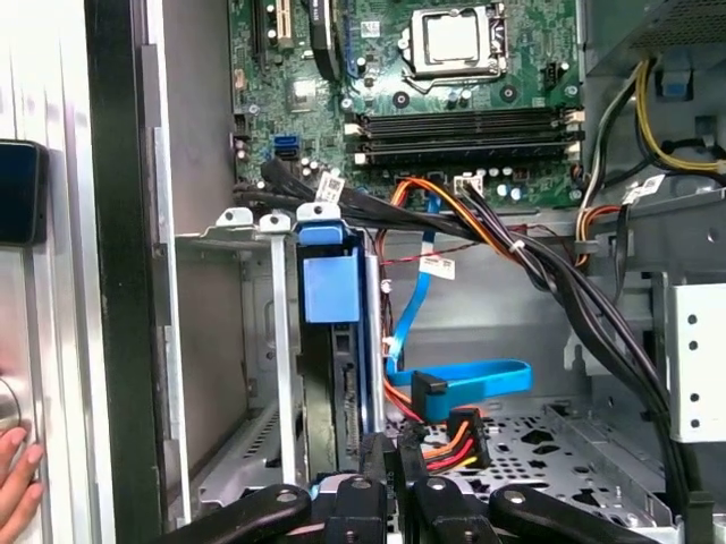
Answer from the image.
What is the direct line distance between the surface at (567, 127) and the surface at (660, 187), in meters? About 0.094m.
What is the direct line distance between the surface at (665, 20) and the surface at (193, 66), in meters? About 0.269m.
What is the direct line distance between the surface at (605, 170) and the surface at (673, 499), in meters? About 0.210m.
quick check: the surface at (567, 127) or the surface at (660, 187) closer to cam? The surface at (660, 187).
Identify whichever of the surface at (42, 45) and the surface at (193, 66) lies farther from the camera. The surface at (42, 45).
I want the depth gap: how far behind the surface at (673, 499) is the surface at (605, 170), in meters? About 0.121m.
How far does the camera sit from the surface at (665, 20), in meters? About 0.249m.
